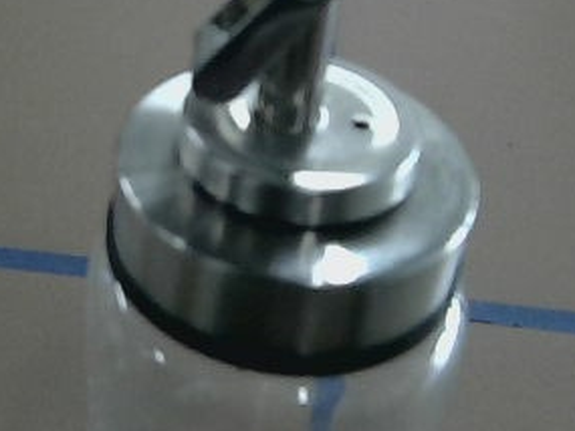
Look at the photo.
**How far does point (398, 329) sit from point (138, 9) (millimetres)?**
357 millimetres

**depth from camera for point (398, 329)
Measure in millimetres.**
144 millimetres

**Please tell me the depth of point (392, 170) as seen from the camera. Measure in millimetres.**
137 millimetres

**what depth is point (307, 427) at
Measure in millimetres.**
154 millimetres

**Judging from the image, how far is point (392, 170) from point (299, 230) (millimetres)?**
16 millimetres

**How far away from the viewer does point (168, 264) sit (millimetres)?**
137 millimetres

**Which one is more distant from the lens: point (299, 230) or point (138, 9)?**
Point (138, 9)

